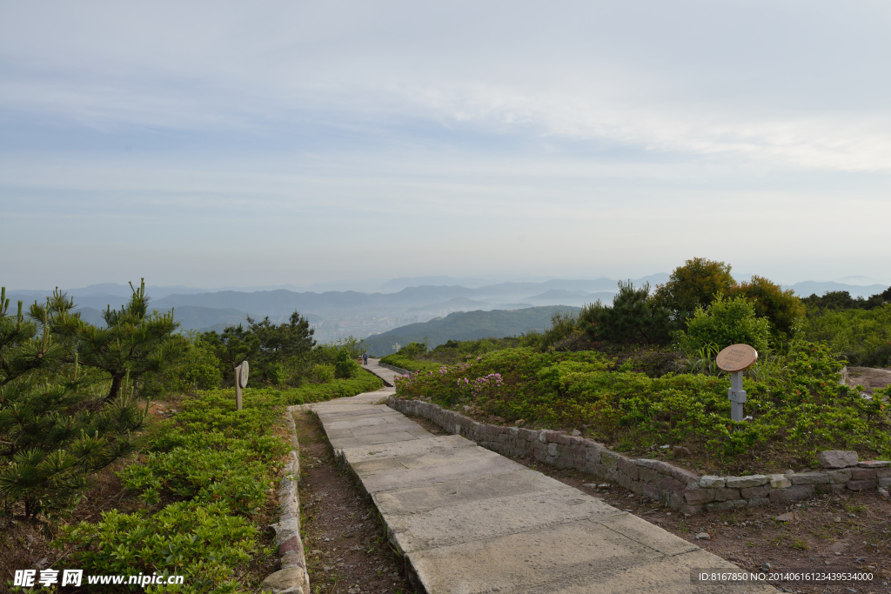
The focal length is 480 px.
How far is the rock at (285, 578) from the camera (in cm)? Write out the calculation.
Edge pixels: (261, 587), (307, 587)
True size ≈ 30.6 cm
Size in the image = 307 − 261 = 46 px
Depth = focal length × true size ÷ size in the image = 480 × 30.6 ÷ 46 = 319.3 cm
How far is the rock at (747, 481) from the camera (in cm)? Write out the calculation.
Edge pixels: (726, 482), (769, 479)
True size ≈ 36.9 cm
Size in the image = √((769 − 726)² + (482 − 479)²) = 43 px
Depth = focal length × true size ÷ size in the image = 480 × 36.9 ÷ 43 = 411.9 cm
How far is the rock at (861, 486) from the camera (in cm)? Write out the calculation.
Edge pixels: (846, 485), (876, 484)
True size ≈ 25.5 cm
Size in the image = √((876 − 846)² + (485 − 484)²) = 30 px
Depth = focal length × true size ÷ size in the image = 480 × 25.5 ÷ 30 = 408.0 cm
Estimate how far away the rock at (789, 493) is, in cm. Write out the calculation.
Edge pixels: (769, 495), (814, 491)
True size ≈ 38.9 cm
Size in the image = √((814 − 769)² + (495 − 491)²) = 45 px
Depth = focal length × true size ÷ size in the image = 480 × 38.9 ÷ 45 = 414.9 cm
